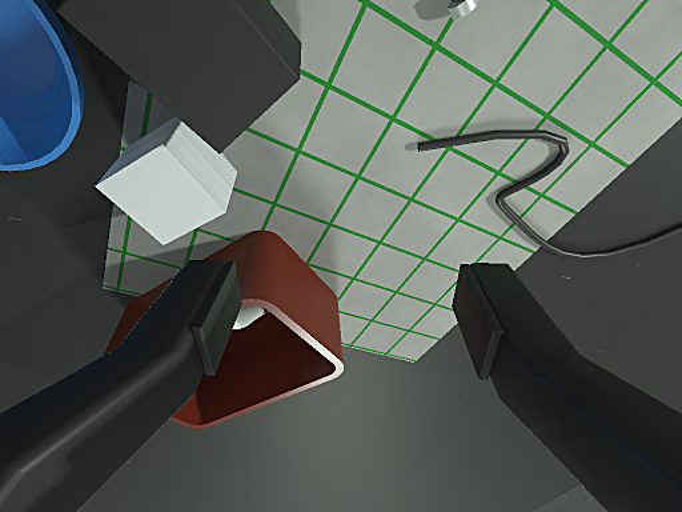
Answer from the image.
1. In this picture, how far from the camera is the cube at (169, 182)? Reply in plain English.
The picture puts the cube at (169, 182) at a depth of 6.9 inches.
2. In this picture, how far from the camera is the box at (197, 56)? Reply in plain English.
The picture puts the box at (197, 56) at a depth of 4.9 inches.
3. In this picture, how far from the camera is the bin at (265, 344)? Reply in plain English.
The picture puts the bin at (265, 344) at a depth of 12.7 inches.
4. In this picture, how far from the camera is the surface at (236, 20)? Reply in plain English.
The picture puts the surface at (236, 20) at a depth of 4.7 inches.
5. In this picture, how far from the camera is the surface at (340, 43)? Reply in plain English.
The picture puts the surface at (340, 43) at a depth of 7.0 inches.
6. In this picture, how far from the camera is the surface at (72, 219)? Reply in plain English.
The picture puts the surface at (72, 219) at a depth of 9.2 inches.
